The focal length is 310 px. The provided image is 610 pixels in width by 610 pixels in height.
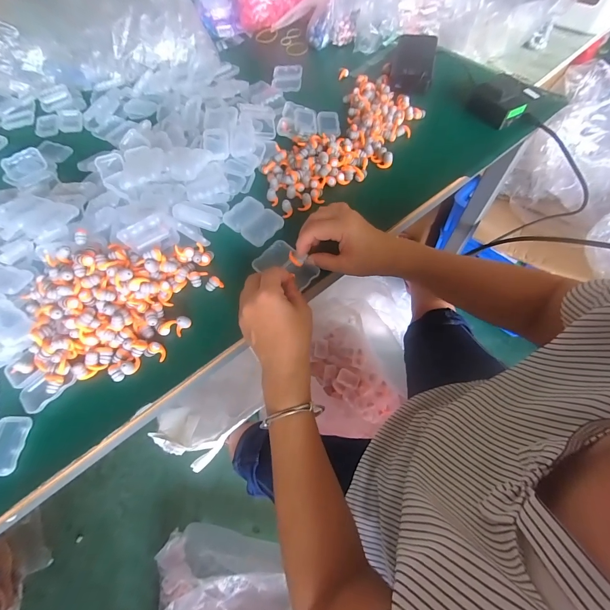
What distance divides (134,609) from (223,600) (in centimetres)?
29.4

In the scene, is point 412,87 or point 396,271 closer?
point 396,271

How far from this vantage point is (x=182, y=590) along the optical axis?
77.4cm

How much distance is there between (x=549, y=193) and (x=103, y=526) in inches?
59.62

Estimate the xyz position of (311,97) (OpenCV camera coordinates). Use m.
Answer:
(0.011, -0.375, 0.564)

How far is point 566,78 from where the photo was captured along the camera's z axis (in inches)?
29.95

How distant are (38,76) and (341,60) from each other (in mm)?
620

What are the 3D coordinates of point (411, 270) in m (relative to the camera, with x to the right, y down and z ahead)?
(0.121, -0.039, 0.354)

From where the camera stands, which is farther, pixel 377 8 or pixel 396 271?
pixel 377 8

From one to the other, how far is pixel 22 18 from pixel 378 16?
0.748 metres

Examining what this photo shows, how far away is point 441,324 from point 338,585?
49.5cm

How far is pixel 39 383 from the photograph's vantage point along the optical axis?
0.350 meters

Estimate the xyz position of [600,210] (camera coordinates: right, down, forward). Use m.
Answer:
(0.613, -0.197, 0.647)

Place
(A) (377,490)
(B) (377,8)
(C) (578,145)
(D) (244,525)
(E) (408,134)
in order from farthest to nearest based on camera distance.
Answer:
(D) (244,525)
(C) (578,145)
(B) (377,8)
(E) (408,134)
(A) (377,490)

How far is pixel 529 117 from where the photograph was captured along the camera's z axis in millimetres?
487

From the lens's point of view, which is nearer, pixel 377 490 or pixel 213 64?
pixel 377 490

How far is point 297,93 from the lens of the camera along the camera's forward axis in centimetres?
57.3

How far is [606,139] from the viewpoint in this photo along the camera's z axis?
0.679 m

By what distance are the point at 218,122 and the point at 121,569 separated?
1.150m

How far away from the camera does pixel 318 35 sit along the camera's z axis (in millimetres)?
632

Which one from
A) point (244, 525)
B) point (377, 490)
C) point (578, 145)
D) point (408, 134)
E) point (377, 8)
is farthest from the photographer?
point (244, 525)

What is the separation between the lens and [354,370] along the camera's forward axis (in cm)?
79.1

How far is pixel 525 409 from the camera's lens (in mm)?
266
